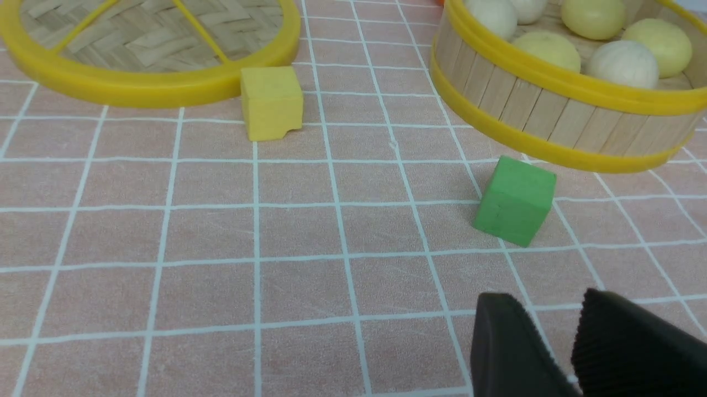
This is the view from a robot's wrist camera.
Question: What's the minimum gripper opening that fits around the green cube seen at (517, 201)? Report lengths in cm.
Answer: Roughly 3.9 cm.

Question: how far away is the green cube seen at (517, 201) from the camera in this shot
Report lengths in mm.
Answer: Roughly 299 mm.

